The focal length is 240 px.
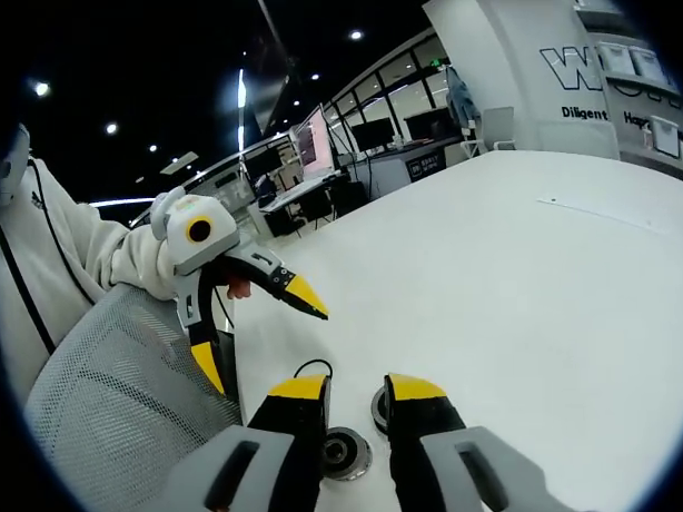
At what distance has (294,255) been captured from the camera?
0.550 m

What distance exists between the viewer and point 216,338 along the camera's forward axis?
18.5cm

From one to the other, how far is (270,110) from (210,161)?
4.963 meters

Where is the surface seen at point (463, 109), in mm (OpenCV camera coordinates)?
(1144, -1418, 1717)

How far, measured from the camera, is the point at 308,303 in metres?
0.211

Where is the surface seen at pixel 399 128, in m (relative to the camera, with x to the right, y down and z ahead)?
(1.021, -2.288, 3.689)

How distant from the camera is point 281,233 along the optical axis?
3888mm

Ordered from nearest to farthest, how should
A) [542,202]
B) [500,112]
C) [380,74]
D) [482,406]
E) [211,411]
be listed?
[482,406] → [211,411] → [542,202] → [500,112] → [380,74]

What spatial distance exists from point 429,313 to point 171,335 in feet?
1.061

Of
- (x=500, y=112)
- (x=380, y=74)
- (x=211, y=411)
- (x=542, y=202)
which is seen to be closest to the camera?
(x=211, y=411)

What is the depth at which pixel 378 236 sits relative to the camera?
1.498ft

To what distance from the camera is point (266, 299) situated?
40.2 centimetres

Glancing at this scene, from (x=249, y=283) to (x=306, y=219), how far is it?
144.47 inches

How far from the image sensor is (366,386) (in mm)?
181

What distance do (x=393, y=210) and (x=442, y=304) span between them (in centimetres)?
37.1

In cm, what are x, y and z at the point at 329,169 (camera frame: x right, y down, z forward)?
(-3.9, -28.0, 73.0)

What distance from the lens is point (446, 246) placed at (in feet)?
1.082

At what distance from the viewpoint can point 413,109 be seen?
3216 mm

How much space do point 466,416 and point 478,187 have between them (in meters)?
0.537

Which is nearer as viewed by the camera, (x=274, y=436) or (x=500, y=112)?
(x=274, y=436)

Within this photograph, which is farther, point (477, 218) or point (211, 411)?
point (477, 218)

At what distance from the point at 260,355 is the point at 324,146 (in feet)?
2.200
